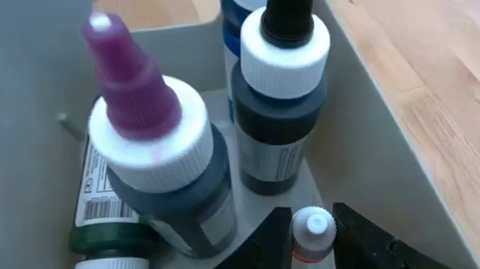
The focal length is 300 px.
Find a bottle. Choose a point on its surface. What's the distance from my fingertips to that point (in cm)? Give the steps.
Where the fingertips would meet: pixel (311, 214), depth ≈ 10.9 cm
Bottle: pixel (278, 81), depth ≈ 8.8 cm
Forward = object depth - fingertip depth = 8.8 - 10.9 = -2.1 cm
Right of the fingertips ≈ -1.2 cm
Down from the fingertips ≈ -4.3 cm
Straight-line distance = √(forward² + right² + down²) = √((-2.1)² + (-1.2)² + (-4.3)²) = 4.9 cm
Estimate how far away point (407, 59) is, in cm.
23.4
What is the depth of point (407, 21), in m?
0.257
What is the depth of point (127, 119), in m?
0.065
